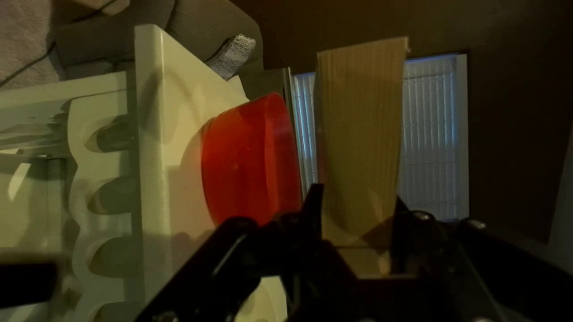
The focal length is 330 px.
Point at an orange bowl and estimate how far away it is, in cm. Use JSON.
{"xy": [249, 158], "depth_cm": 20.6}
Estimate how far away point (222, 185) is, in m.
0.212
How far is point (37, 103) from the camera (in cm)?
22.7
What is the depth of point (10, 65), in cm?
125.1
